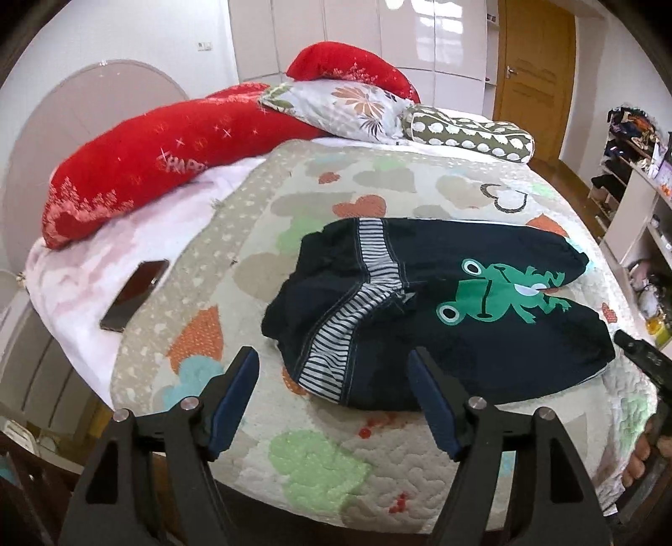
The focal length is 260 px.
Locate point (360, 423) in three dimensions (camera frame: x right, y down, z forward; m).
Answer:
(0.024, 0.126, 0.204)

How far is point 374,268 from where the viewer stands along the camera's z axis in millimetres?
305

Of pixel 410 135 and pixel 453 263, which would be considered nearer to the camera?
pixel 453 263

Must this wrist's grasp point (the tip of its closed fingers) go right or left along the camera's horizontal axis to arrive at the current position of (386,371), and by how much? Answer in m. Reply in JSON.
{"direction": "right", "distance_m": 0.049}

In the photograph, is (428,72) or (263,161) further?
(428,72)

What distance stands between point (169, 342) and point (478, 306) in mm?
368

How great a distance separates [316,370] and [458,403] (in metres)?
0.167

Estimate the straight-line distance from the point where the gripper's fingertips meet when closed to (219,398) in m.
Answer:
0.068

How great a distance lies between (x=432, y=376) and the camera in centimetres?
8.7

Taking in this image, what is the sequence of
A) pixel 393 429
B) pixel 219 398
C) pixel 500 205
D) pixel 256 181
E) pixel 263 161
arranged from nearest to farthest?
1. pixel 219 398
2. pixel 393 429
3. pixel 500 205
4. pixel 256 181
5. pixel 263 161

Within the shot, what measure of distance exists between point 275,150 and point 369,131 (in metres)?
0.267

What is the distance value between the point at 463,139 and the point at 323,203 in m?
0.501

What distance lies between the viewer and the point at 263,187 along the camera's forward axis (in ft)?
1.634

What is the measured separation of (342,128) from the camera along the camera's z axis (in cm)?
64.4

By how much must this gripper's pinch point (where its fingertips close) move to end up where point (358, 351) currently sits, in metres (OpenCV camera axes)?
(0.024, 0.032, 0.112)

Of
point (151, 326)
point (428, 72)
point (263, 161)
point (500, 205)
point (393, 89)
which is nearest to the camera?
point (151, 326)

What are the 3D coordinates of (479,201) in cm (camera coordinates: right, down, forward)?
(28.4, -15.7, 42.9)

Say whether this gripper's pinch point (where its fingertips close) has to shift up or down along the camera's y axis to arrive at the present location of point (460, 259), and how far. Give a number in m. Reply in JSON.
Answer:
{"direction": "up", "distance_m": 0.064}

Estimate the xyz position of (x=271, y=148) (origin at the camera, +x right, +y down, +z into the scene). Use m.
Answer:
(-0.177, -0.380, 0.649)

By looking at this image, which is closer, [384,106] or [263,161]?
[263,161]

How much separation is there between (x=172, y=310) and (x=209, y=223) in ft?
0.619

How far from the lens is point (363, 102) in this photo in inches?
25.26

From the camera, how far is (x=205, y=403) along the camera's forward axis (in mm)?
72

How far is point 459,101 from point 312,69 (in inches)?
64.74

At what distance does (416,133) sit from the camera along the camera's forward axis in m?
0.632

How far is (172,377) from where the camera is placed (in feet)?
0.748

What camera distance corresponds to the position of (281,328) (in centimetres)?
24.5
